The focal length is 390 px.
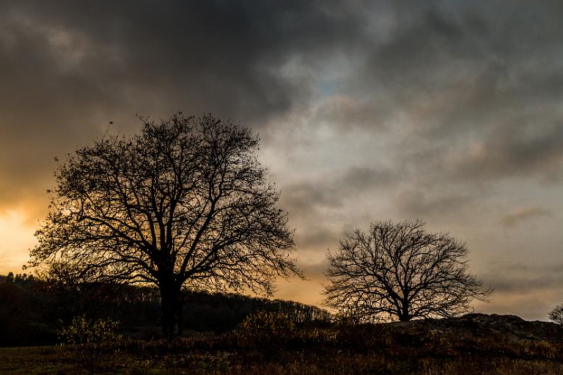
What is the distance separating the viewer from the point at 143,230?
21305 mm

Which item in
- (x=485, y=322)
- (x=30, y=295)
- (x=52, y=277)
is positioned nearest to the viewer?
(x=52, y=277)

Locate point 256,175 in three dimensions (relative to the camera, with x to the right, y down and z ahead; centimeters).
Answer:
(-147, -71, 2265)

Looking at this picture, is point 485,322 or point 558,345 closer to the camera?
point 558,345

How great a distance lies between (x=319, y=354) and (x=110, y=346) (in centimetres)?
961

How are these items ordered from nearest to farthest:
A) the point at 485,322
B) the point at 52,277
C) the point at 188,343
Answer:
the point at 188,343 < the point at 52,277 < the point at 485,322

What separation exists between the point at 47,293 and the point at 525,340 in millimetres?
25118

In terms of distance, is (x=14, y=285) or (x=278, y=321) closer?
(x=278, y=321)

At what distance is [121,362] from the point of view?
522 inches

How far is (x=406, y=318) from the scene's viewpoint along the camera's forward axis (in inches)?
1282

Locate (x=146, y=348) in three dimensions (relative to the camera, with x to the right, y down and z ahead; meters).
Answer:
(-5.57, 6.65, 16.11)

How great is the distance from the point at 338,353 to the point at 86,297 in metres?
13.0

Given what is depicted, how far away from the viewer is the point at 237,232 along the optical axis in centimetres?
2126

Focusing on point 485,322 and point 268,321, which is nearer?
point 268,321

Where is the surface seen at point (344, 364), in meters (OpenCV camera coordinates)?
(1.92, 5.42, 11.99)

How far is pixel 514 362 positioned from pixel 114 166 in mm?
19626

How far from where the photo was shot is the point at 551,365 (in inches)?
545

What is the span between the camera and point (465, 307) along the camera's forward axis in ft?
106

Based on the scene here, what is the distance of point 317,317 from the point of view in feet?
71.3

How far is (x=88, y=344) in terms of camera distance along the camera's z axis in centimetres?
1797

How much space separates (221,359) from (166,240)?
9991mm

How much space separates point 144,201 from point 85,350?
24.8 feet

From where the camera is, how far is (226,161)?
22.5 m
